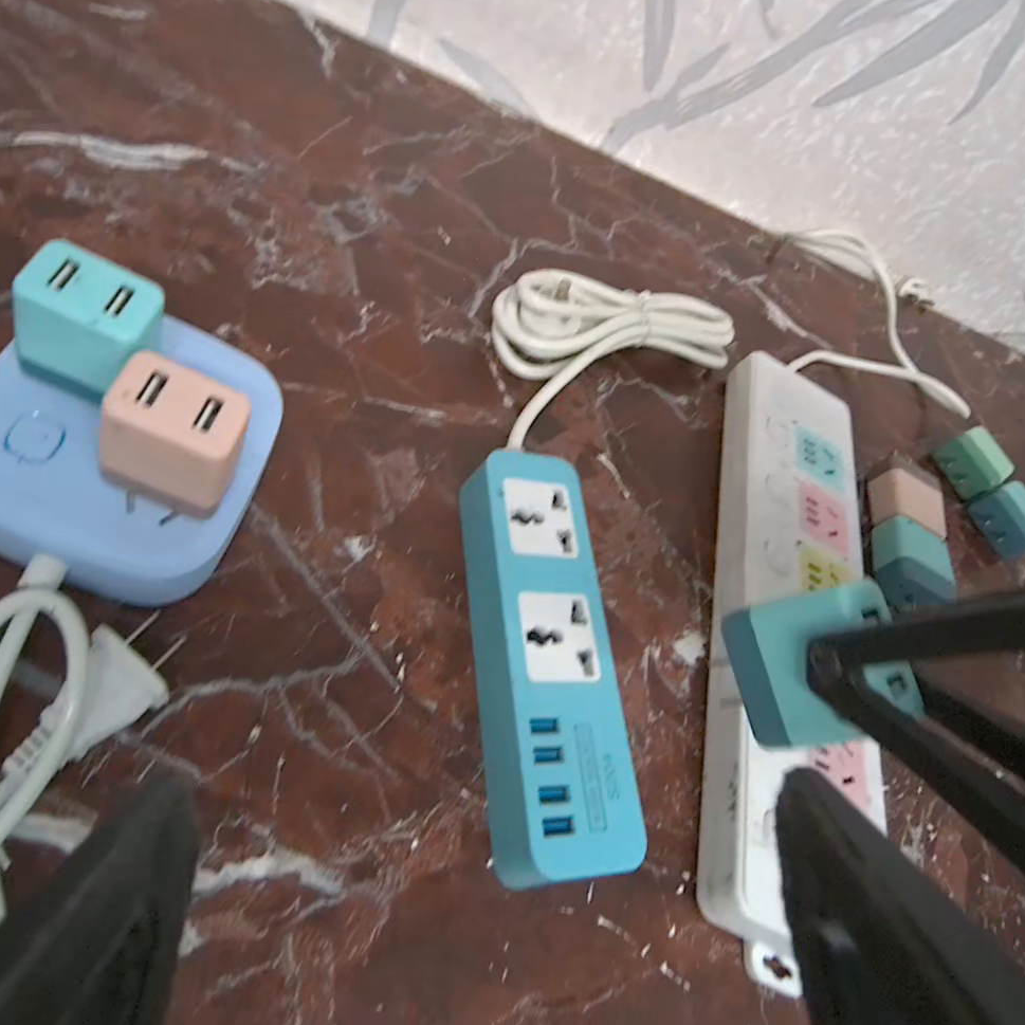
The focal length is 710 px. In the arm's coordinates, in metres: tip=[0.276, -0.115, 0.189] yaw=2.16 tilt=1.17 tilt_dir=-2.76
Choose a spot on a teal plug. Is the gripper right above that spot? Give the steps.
Teal plug: at (771, 678)
Where the gripper would land: (229, 922)
Gap right in the picture ~ 0.131 m
Gap up in the picture ~ 0.053 m
Picture right, in the arm's axes = (cos(yaw), sin(yaw)) = (cos(2.16), sin(2.16)) = (-0.556, 0.831)
Picture up, in the arm's axes = (-sin(yaw), cos(yaw)) = (-0.831, -0.556)
Move = gap right * picture right + gap up * picture up = 0.131 * (-0.556, 0.831) + 0.053 * (-0.831, -0.556) = (-0.117, 0.079) m
Target = tip + move = (0.276, -0.115) + (-0.117, 0.079) = (0.159, -0.036) m
Distance to move = sqrt((-0.117)**2 + 0.079**2) = 0.141 m
Lined up (within 0.02 m)? 0.141 >= 0.02, so no
